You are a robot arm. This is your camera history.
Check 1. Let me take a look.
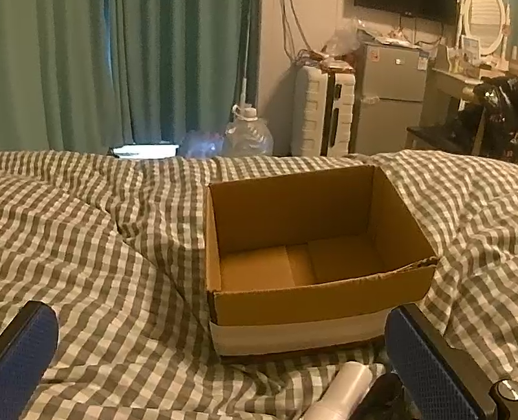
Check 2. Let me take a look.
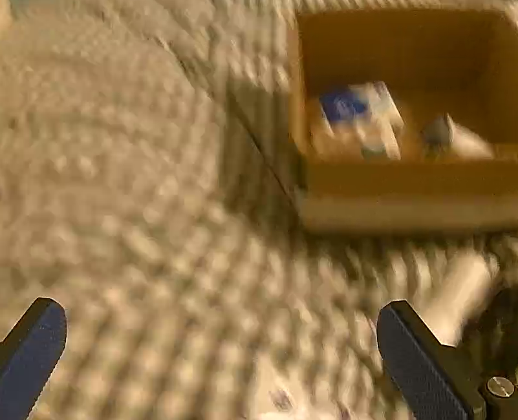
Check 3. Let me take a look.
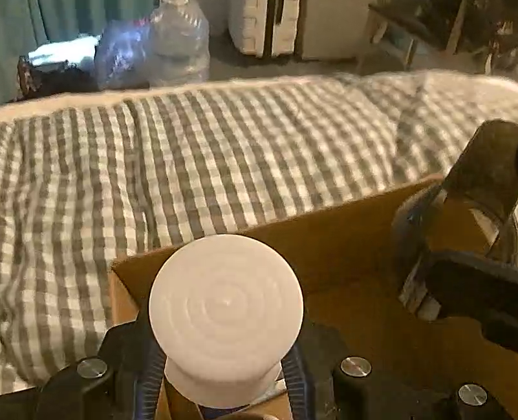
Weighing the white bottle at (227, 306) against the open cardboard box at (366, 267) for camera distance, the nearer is the white bottle.
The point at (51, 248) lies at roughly 0.30 m from the camera.
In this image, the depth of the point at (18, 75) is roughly 1.60 m.
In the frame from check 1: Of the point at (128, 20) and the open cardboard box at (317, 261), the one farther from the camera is the point at (128, 20).
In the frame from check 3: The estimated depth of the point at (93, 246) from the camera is 0.30 m.
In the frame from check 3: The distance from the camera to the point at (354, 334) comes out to 0.28 m.
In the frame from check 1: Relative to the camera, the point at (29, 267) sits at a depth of 0.37 m.
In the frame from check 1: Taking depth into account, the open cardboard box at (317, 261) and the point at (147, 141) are 2.20 m apart.
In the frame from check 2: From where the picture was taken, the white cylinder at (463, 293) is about 0.25 m away.
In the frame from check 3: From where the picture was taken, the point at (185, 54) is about 1.51 m away.
